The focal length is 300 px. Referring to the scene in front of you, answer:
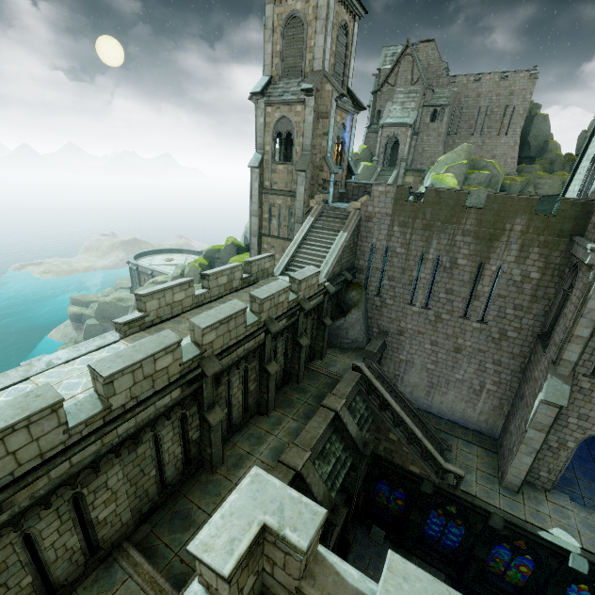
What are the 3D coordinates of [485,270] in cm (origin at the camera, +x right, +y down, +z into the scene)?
(1085, -154, 1747)

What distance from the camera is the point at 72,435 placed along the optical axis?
260 inches

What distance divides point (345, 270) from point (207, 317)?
39.7 ft

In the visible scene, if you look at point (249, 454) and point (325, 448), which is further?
point (325, 448)

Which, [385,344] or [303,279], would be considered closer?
[303,279]

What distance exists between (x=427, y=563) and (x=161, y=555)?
17010mm

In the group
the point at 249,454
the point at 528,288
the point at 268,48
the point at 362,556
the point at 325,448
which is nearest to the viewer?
the point at 249,454

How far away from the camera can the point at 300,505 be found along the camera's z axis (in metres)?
4.18

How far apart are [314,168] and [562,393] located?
19219 mm

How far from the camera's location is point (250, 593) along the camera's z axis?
405 centimetres

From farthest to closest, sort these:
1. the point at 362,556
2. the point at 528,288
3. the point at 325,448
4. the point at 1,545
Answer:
the point at 362,556 > the point at 528,288 > the point at 325,448 > the point at 1,545

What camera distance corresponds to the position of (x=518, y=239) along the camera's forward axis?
1626 centimetres

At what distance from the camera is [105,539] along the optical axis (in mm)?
8408

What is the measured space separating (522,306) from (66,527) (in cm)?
2141

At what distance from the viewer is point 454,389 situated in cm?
1987

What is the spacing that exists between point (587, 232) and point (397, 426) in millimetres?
13090

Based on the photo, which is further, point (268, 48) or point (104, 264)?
point (104, 264)

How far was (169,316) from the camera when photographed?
40.8ft

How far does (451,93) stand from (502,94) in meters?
6.42

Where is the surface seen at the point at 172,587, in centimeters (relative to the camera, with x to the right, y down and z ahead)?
(-335, 780, 804)

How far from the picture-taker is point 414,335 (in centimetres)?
2049

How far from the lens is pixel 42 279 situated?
69.6m

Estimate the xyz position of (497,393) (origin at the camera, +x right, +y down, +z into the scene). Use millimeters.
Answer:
(12370, 5983, 18662)
